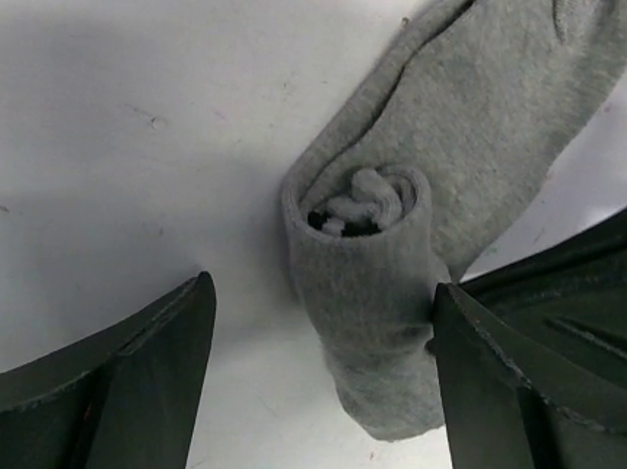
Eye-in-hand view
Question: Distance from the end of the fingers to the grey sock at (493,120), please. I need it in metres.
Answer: 0.080

